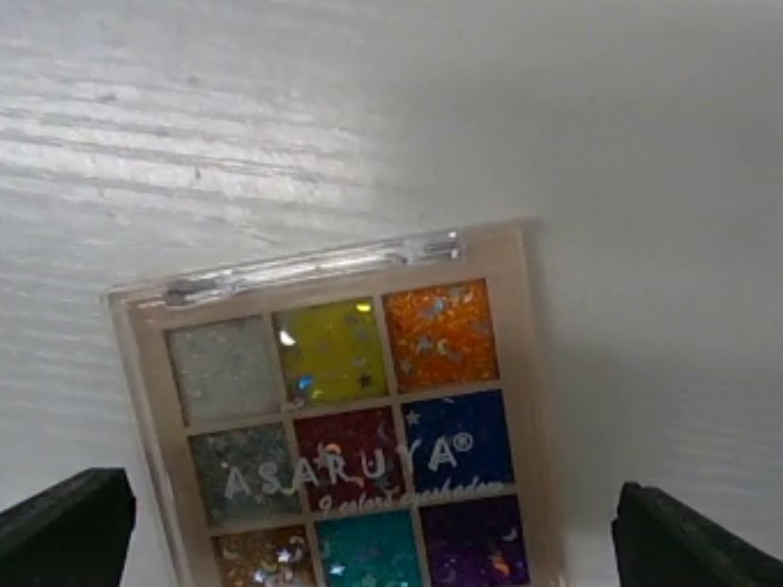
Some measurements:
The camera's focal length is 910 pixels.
Q: How far should the end effector advance along its axis to be level with the square palette (centimetres)? Reply in plain English.
A: 1.5 cm in the pointing direction.
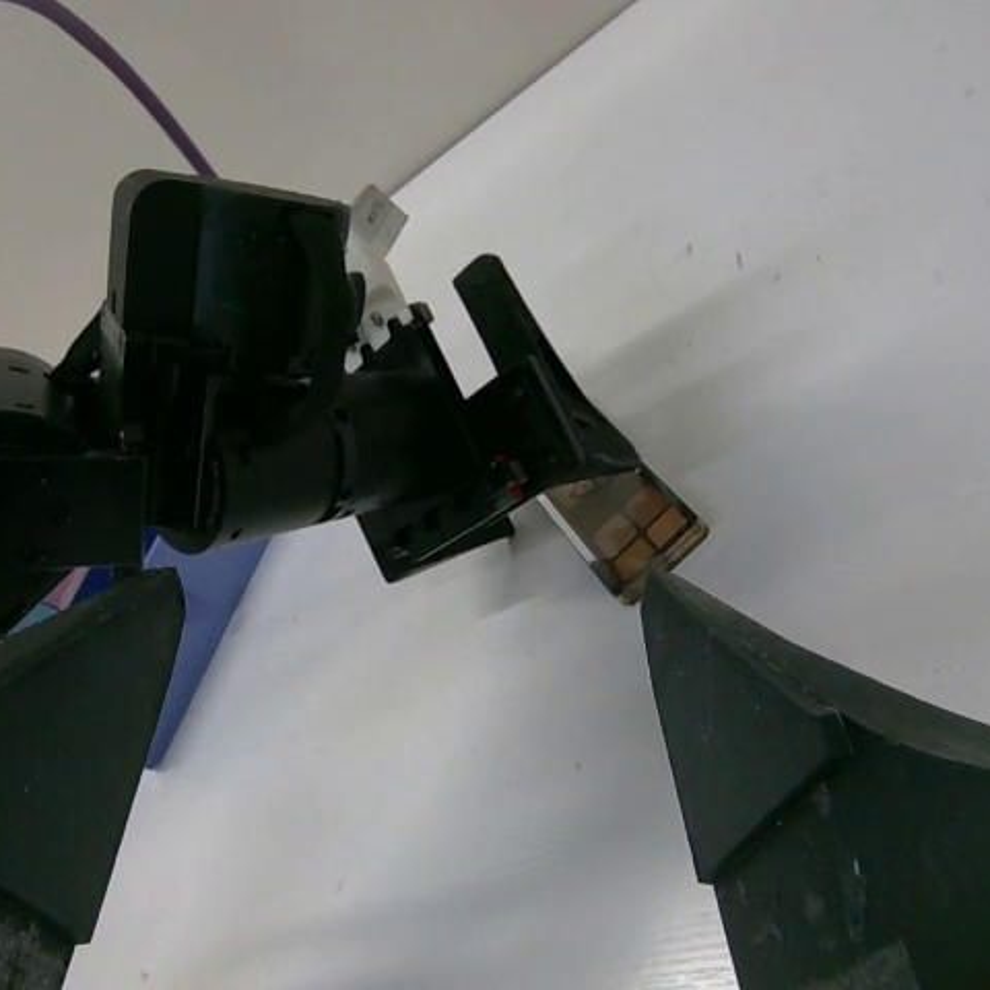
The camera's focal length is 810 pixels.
Q: How far should the end effector advance along its axis to be level with the palette at column 644, row 526 (centimetres)? Reply in plain English.
A: 14.6 cm in the pointing direction.
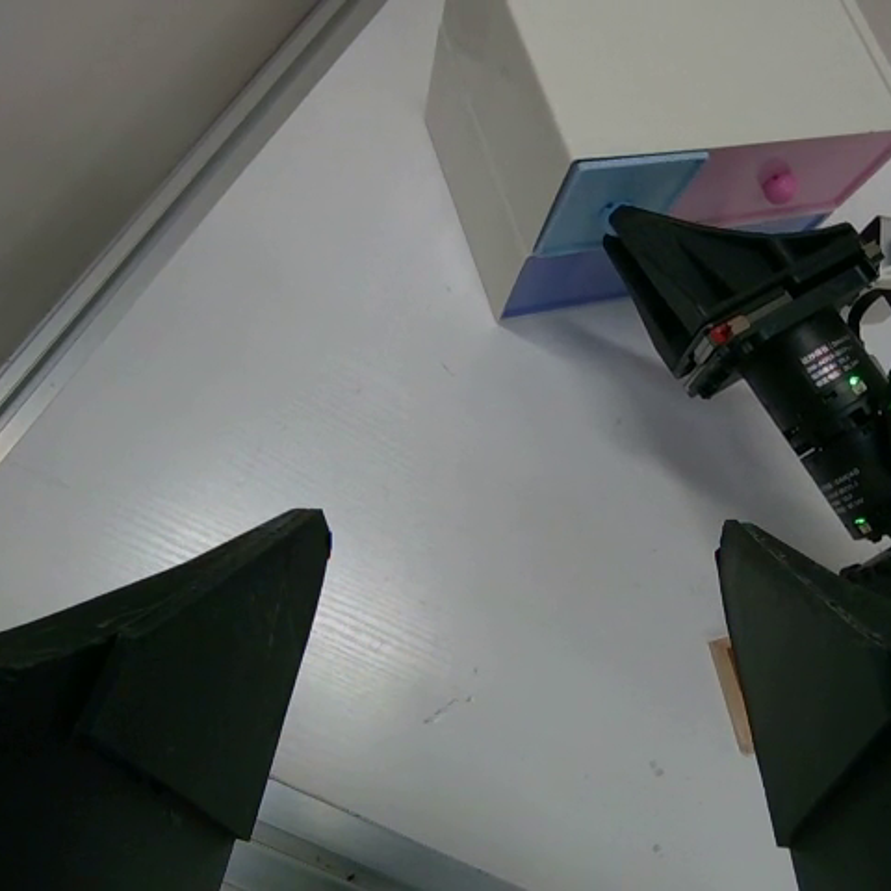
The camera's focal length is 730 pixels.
Q: How far should the end effector advance along its axis to be level with the box at column 659, row 75 (centimetres)? Reply in plain English.
A: 29.7 cm in the pointing direction.
